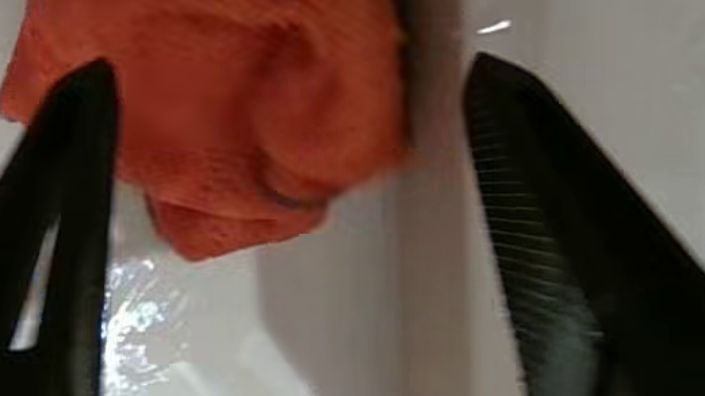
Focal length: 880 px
What's the distance between the towel at (226, 47) and pixel (126, 385)?
(1) 11.9 cm (2) 6.7 cm
Answer: (1) 11.9 cm
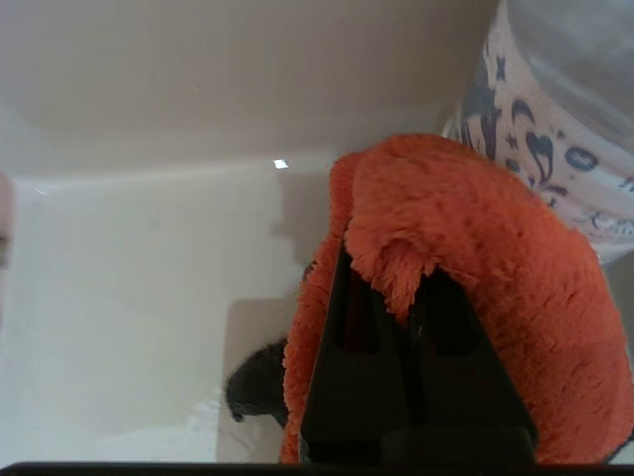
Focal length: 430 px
What's the distance between the counter at (124, 264) and pixel (162, 196)?
(1) 3.3 cm (2) 5.7 cm (3) 17.1 cm (4) 9.9 cm
Answer: (1) 3.3 cm
